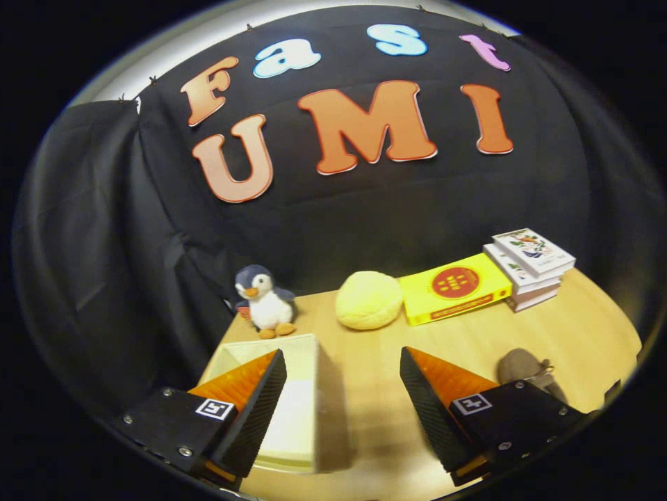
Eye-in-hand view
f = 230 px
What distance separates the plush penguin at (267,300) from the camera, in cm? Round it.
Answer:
In this image, the depth of the plush penguin at (267,300) is roughly 56 centimetres.
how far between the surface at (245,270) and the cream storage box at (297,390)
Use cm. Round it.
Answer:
The surface at (245,270) and the cream storage box at (297,390) are 35 centimetres apart.
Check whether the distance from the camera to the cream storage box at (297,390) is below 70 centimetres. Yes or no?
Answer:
Yes.
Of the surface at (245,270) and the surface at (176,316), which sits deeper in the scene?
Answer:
Between the surface at (245,270) and the surface at (176,316), the object deeper in the scene is the surface at (176,316).
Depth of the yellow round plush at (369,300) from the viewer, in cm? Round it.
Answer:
The camera sees the yellow round plush at (369,300) at a depth of 48 centimetres.
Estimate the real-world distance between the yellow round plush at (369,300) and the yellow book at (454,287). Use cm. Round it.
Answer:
The segment joining the yellow round plush at (369,300) and the yellow book at (454,287) has a length of 22 centimetres.
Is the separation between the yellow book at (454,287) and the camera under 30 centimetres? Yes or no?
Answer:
No.
